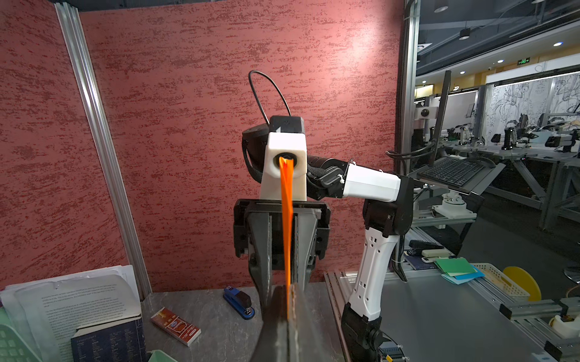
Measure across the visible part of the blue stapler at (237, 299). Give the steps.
Physical span ~ 14.2 cm
Opposite edges: (226, 287), (253, 315)
Span in pixels = sqrt((253 - 226)**2 + (315 - 287)**2) = 39 px
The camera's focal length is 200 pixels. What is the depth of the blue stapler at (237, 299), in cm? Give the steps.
Distance from the camera = focal length * physical span / span in pixels = 200 * 14.2 / 39 = 72.8 cm
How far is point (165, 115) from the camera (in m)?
0.692
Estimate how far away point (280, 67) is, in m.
0.668
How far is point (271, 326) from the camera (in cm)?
7.0
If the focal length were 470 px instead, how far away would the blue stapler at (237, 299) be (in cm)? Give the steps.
Distance from the camera = focal length * physical span / span in pixels = 470 * 14.2 / 39 = 171.1 cm
